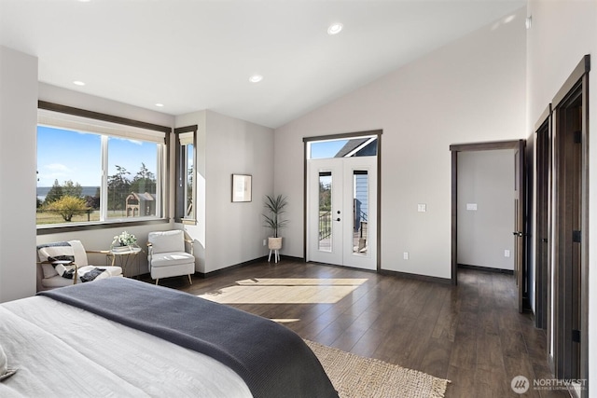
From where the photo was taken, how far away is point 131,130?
4.93 meters

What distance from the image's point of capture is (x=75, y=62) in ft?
11.4

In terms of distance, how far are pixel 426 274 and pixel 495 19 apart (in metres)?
3.86

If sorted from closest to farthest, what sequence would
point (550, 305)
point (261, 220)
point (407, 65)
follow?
point (550, 305) < point (407, 65) < point (261, 220)

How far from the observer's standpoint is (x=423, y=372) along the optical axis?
2.42 metres

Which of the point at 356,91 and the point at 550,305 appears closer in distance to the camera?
the point at 550,305

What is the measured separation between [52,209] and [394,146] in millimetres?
5118

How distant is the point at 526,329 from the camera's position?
3.22 meters

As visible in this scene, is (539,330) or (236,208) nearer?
(539,330)

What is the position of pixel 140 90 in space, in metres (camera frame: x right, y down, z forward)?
(-2.19, -1.50, 4.35)

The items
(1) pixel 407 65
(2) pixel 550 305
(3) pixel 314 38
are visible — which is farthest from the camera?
(1) pixel 407 65

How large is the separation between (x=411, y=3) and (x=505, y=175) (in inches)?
140

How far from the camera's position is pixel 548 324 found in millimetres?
2625

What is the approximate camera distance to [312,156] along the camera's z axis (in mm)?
6355

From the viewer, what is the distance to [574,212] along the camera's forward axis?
229 centimetres

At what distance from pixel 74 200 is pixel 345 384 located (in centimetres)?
422

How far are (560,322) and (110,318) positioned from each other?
300 centimetres

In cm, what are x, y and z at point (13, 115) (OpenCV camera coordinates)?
(-279, -82, 307)

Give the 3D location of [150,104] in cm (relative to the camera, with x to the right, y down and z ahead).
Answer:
(-231, -147, 489)

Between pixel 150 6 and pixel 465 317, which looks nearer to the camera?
pixel 150 6

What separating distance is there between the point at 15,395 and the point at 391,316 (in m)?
3.26

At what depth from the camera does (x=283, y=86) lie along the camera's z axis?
4.95m

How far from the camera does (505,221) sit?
18.2 feet
